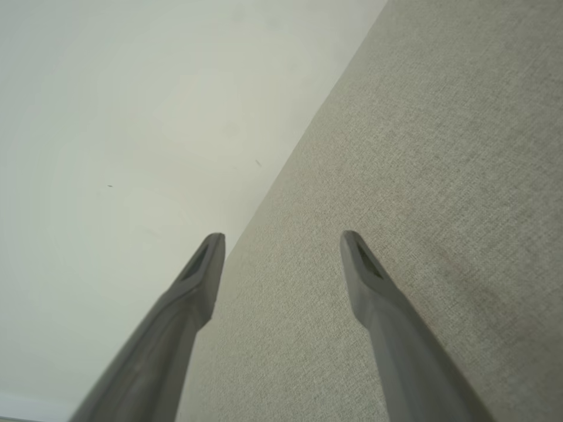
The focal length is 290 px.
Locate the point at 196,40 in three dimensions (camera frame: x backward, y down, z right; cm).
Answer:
(-51.9, -29.4, -14.5)

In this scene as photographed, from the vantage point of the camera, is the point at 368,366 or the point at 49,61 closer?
the point at 368,366

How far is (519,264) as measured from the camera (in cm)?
11.9

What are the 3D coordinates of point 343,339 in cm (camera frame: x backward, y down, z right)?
(-18.7, 8.7, 4.3)

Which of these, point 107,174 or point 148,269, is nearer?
point 107,174

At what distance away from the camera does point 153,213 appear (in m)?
0.67

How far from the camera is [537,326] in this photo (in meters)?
0.11

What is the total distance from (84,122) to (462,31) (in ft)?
2.03

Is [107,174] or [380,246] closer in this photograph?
[380,246]

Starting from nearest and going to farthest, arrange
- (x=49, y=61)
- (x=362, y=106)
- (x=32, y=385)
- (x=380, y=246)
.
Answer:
(x=380, y=246), (x=362, y=106), (x=49, y=61), (x=32, y=385)

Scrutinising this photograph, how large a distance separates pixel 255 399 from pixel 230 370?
6.8 cm

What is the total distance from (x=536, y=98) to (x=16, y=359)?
51.53 inches

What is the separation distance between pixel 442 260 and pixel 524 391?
0.219 ft

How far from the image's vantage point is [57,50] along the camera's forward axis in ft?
1.65

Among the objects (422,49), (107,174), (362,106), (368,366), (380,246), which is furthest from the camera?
(107,174)

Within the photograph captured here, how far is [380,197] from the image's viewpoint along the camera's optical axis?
0.21m

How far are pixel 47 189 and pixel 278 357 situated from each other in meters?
0.64

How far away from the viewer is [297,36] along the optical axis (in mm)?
529

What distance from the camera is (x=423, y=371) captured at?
2.22 inches

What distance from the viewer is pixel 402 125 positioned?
0.22 metres

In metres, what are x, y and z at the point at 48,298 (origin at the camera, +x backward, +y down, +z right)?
(-0.761, 0.233, -0.622)

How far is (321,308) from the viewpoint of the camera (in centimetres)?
21.7

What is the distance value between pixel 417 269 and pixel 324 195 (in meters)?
0.13
